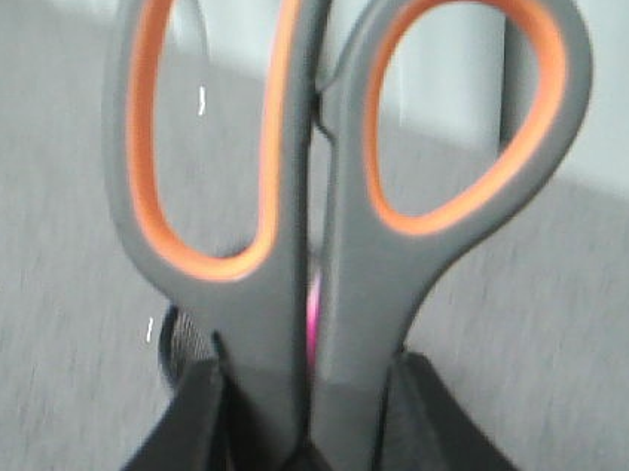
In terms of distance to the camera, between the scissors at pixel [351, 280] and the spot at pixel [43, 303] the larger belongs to the spot at pixel [43, 303].
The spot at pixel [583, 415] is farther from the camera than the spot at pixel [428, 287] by 0.24 metres.
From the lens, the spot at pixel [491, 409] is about 0.35 metres away.
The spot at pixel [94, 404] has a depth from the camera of 0.38 metres.
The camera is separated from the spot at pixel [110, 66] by 0.11 metres.
